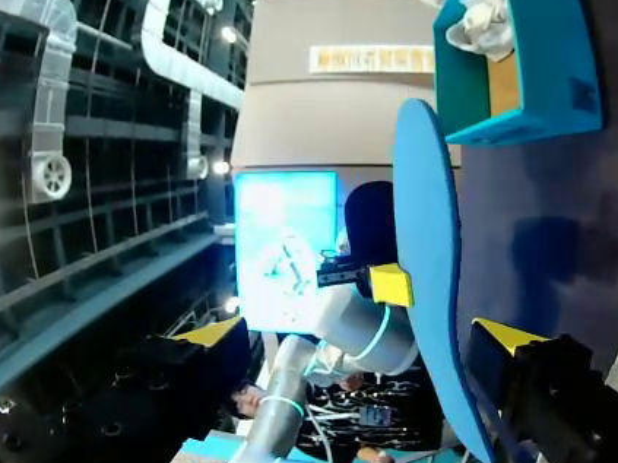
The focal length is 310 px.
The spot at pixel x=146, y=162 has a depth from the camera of 469 centimeters.
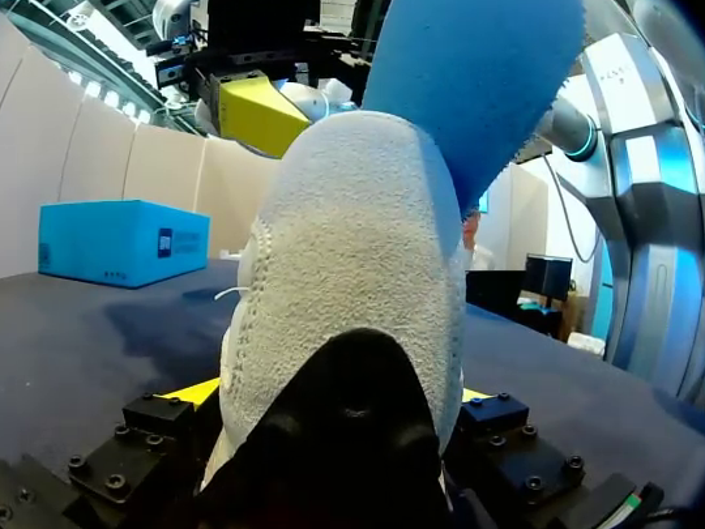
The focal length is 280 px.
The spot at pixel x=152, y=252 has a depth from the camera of 38 centimeters.
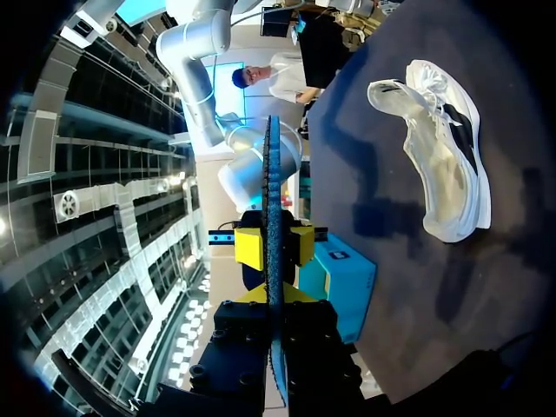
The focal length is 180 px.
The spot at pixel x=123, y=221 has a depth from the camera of 328 centimeters.
